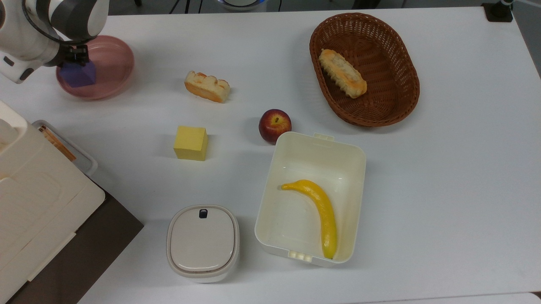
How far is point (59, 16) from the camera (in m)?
0.630
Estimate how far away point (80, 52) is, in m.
0.841
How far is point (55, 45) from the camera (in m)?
0.743
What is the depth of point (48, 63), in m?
0.783
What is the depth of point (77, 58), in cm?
89.3
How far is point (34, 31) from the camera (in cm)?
66.0
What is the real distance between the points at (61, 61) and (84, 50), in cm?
6.0
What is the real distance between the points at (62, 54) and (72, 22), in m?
0.193
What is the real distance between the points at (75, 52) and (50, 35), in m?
0.114
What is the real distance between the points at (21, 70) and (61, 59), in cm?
9.1
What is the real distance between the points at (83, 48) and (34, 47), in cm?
16.3
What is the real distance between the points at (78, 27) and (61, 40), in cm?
18.5
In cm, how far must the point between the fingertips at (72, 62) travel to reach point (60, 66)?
3.0
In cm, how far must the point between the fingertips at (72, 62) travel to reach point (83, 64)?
3.5
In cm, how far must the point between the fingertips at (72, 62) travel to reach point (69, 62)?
8.0
